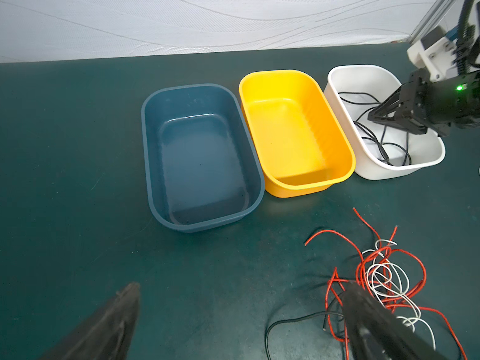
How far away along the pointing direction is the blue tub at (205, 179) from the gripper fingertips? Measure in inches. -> 10
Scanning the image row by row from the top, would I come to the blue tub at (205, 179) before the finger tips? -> yes
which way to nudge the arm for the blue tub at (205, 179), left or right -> left
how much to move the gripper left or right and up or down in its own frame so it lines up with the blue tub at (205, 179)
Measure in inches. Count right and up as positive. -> -2, -3
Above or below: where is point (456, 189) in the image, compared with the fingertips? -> above
